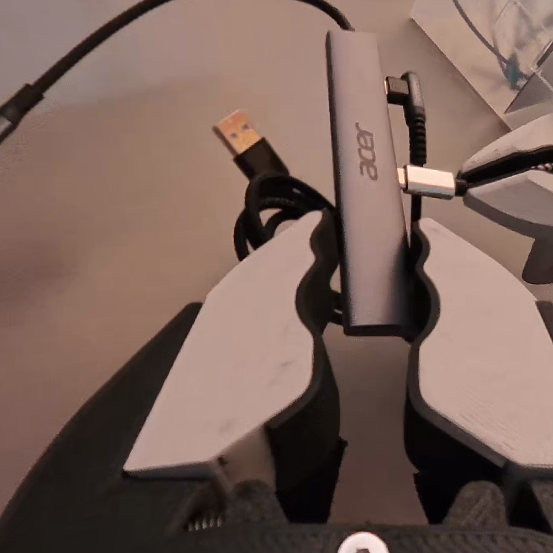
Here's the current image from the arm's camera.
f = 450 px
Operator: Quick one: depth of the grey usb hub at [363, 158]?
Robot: 5.5 inches
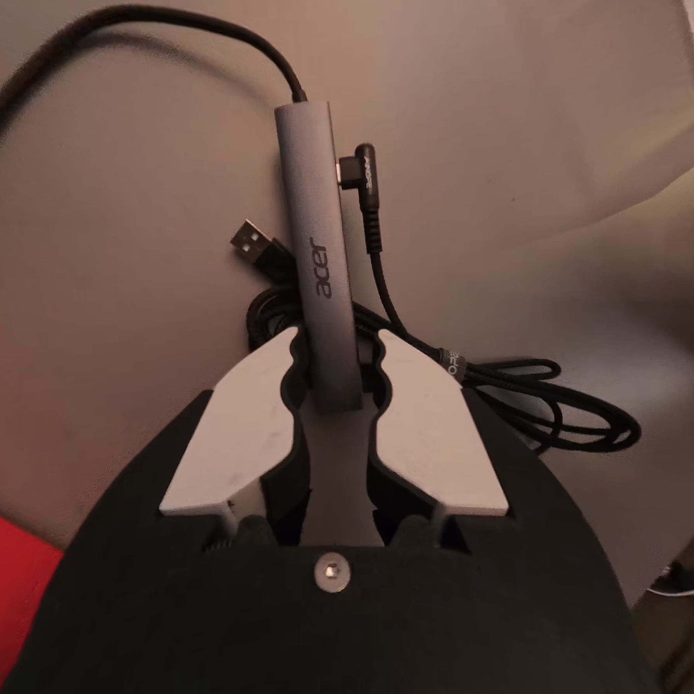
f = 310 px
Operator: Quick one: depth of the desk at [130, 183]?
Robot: 4.9 inches
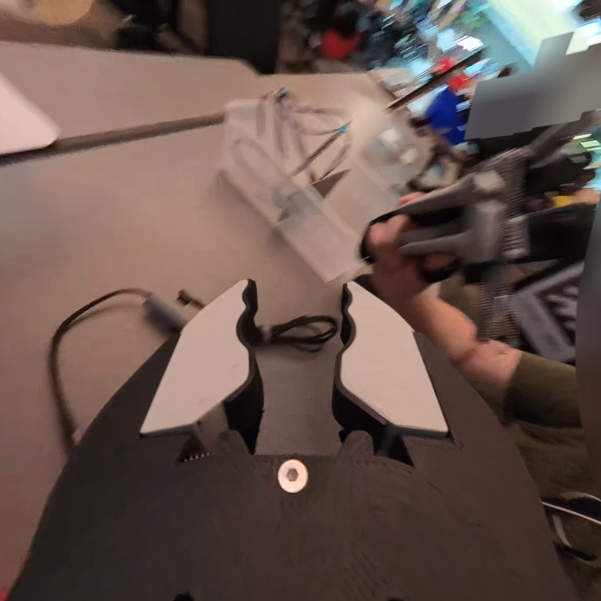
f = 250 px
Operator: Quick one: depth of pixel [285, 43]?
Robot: 121.5 inches
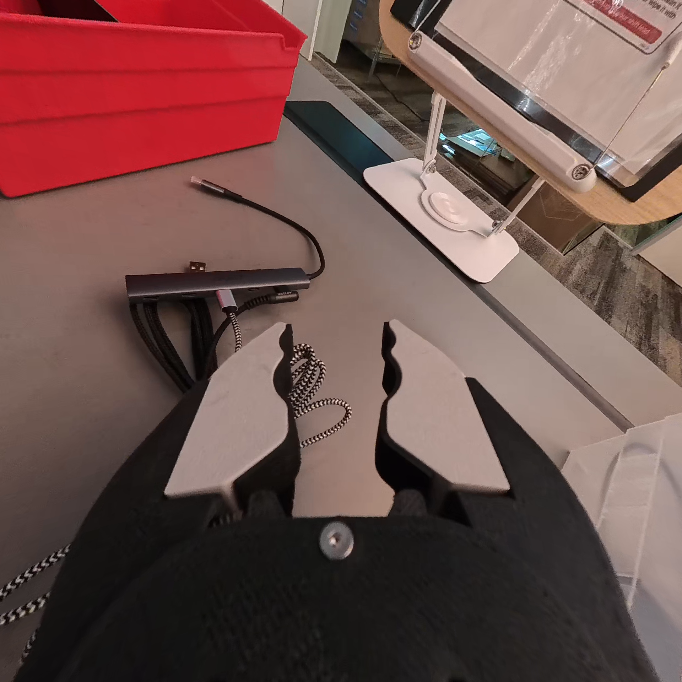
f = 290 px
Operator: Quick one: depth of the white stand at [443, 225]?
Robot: 15.3 inches
